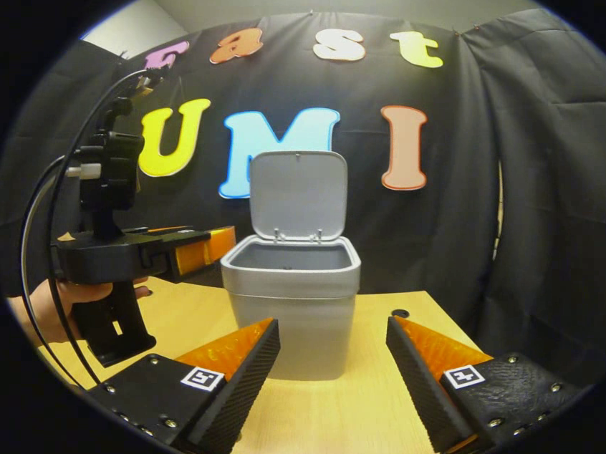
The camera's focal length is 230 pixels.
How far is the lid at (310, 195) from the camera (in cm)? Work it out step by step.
Real size ≈ 18.9 cm
Endpoints: (250, 195), (346, 195)
Size in the image = 346 - 250 = 96 px
Depth = focal length × real size / size in the image = 230 × 18.9 / 96 = 45.3 cm
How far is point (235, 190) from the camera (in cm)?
60.7
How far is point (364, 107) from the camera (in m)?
0.602
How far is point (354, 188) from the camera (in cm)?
64.4
